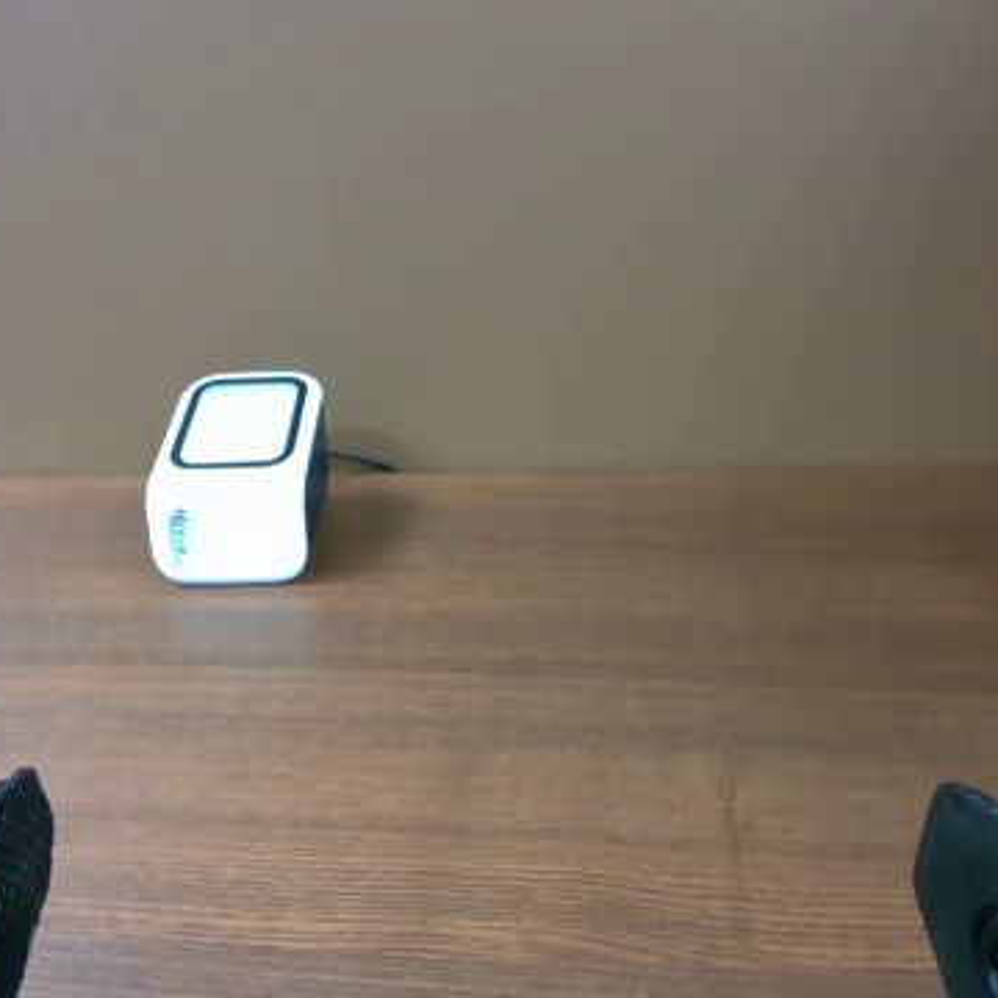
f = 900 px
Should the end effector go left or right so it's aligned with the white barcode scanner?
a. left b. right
a
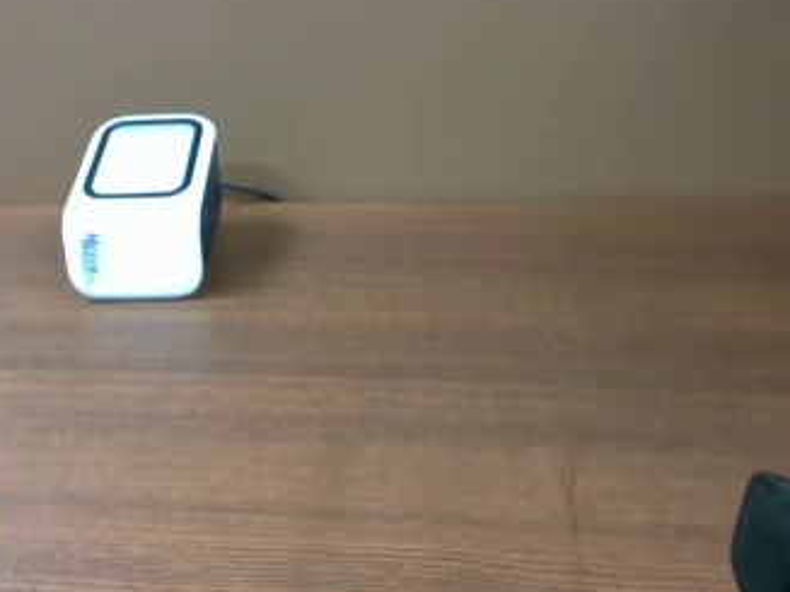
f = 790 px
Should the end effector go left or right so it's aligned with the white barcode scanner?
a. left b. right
a
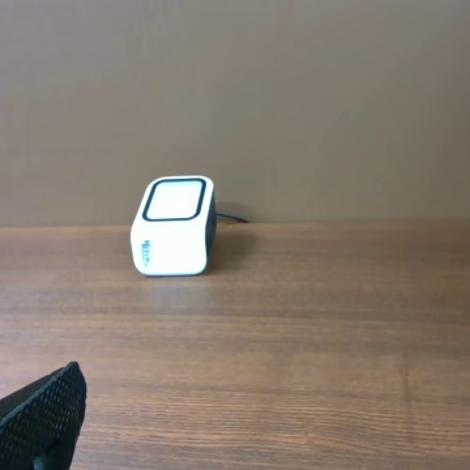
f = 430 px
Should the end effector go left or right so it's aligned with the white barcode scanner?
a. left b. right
a
